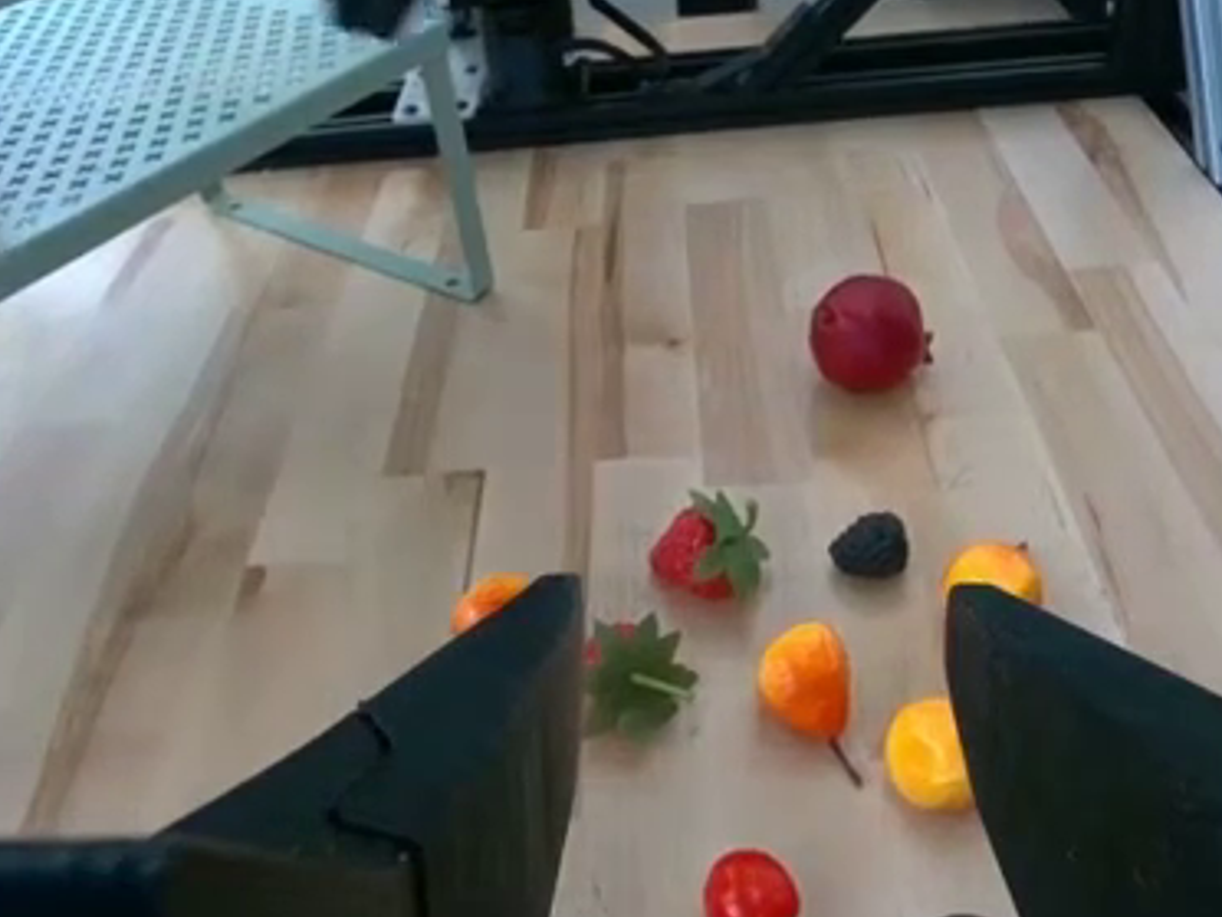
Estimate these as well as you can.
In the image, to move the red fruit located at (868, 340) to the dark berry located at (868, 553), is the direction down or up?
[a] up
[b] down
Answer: [b]
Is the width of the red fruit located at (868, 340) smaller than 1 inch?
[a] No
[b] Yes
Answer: [a]
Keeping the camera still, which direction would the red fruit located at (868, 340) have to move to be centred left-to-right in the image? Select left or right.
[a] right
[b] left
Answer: [b]
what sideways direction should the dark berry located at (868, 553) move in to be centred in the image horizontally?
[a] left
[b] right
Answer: [a]
